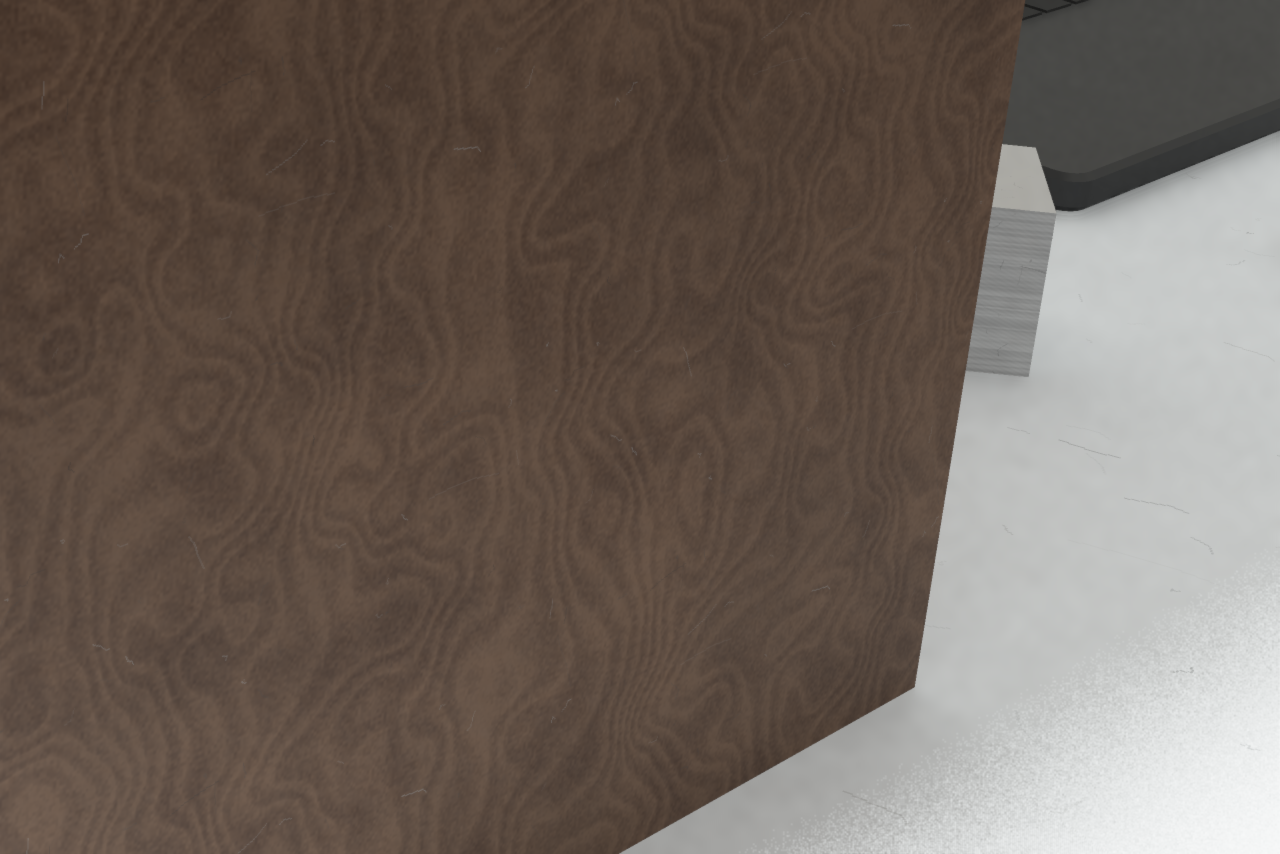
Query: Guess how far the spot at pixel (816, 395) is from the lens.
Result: Roughly 54.7 cm.
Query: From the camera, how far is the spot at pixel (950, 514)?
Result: Roughly 69.3 cm.
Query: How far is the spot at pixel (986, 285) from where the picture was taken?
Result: Roughly 76.2 cm.
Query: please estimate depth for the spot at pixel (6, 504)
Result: Roughly 39.7 cm.
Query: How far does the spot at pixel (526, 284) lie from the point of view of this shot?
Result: Roughly 46.8 cm.
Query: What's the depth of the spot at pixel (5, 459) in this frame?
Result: Roughly 39.4 cm.
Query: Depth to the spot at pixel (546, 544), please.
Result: Roughly 49.7 cm.
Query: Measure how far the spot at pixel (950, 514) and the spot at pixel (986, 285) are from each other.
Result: Roughly 9.0 cm.
